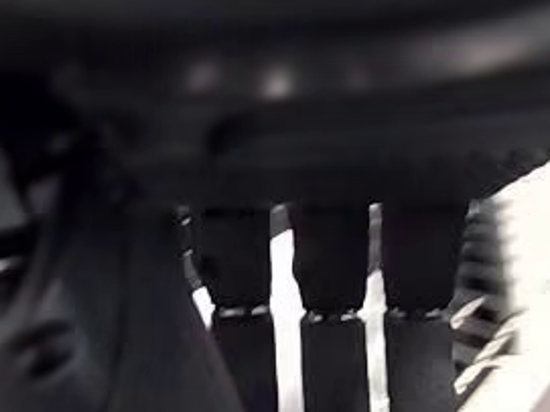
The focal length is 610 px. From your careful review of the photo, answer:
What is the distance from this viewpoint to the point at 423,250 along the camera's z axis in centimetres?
14.4

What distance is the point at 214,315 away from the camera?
14.3cm

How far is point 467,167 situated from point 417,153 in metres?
0.019

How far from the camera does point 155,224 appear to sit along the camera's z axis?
64mm

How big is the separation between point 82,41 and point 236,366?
0.323 feet

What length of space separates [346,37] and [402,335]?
0.112 metres

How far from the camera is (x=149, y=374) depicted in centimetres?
6.0

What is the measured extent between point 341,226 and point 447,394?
0.048m

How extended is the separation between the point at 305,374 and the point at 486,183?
8.2 cm

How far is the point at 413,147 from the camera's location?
63mm

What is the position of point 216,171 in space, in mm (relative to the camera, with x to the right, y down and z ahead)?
(-6, -3, 63)

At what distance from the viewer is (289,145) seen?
0.202ft

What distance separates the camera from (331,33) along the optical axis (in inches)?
2.03

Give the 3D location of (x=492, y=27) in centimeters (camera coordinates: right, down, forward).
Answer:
(1.8, -1.5, 5.2)

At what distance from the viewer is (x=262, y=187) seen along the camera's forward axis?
0.068m

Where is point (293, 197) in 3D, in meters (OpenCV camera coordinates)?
(0.002, -0.001, 0.072)

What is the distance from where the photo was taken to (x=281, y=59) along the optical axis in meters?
0.053
